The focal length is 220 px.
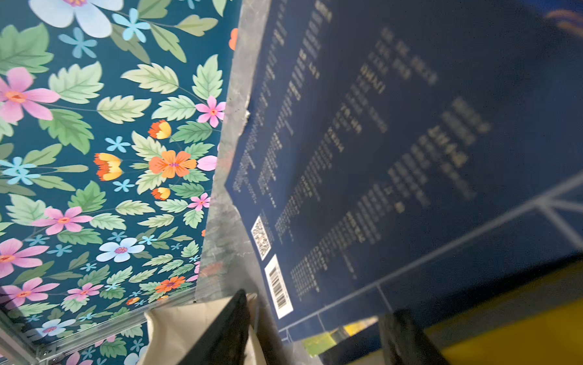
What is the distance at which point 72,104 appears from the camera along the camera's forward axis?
1.030 feet

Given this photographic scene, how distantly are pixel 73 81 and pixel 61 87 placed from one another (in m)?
0.01

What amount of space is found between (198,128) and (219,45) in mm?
146

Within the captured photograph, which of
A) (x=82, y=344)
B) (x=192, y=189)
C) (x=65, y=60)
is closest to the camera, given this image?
(x=65, y=60)

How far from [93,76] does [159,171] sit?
7.17 inches

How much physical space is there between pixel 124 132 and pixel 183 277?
55.5 centimetres

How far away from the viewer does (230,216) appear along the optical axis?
431mm

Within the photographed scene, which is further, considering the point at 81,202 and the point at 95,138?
the point at 81,202

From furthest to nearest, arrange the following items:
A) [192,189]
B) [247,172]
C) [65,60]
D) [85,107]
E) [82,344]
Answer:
[82,344] > [192,189] > [85,107] > [65,60] > [247,172]

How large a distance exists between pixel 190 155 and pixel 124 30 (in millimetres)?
214

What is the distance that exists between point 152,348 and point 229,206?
212mm

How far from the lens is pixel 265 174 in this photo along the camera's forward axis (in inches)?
6.54

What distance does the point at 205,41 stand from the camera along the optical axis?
328 mm

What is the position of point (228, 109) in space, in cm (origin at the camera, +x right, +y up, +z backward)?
(-10.1, 11.3, -36.3)

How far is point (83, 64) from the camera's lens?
291 mm

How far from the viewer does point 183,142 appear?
428 mm

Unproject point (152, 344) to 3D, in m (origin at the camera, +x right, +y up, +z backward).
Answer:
(-0.179, -0.195, -0.303)

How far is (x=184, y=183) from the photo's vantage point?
0.50 metres

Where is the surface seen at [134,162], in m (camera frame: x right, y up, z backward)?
(-0.280, 0.035, -0.414)

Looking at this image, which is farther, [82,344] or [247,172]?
[82,344]

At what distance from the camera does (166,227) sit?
573 millimetres

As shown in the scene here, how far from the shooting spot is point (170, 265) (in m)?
0.69

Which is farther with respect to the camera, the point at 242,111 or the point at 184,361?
the point at 242,111
